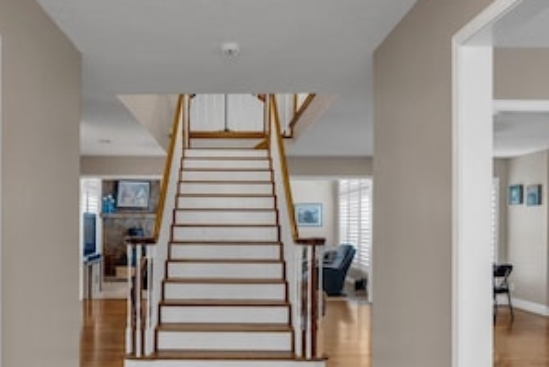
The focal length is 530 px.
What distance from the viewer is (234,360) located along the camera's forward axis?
13.5 feet

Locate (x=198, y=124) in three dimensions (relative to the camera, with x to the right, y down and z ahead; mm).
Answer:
(-1246, -897, 8572)

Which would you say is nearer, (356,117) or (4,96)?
(4,96)

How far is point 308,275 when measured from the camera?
4.42 metres

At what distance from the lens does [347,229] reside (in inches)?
440

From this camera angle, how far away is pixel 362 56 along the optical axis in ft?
11.4

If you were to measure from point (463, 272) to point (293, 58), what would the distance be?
1.90 metres

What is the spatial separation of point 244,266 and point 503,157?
5311 millimetres

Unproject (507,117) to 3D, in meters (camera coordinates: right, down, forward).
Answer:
(2.26, -0.61, 5.62)

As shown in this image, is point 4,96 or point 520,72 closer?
point 4,96

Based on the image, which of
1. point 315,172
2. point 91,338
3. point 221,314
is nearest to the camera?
point 221,314

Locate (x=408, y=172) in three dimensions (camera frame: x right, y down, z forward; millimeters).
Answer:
(638, -38, 2699)

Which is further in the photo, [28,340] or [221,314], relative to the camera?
[221,314]

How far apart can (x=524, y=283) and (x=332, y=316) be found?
3021 mm

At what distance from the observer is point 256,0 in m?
2.67

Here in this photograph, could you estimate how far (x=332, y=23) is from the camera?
9.71 ft

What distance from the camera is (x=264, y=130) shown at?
8122 millimetres

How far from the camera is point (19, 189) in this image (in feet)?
7.38

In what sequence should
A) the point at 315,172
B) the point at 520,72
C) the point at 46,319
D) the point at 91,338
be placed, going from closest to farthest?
the point at 46,319, the point at 520,72, the point at 91,338, the point at 315,172

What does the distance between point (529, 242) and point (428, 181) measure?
6.36 meters

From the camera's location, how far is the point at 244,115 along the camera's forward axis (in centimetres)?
864

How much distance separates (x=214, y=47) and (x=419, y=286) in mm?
1814

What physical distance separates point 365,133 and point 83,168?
4.19m
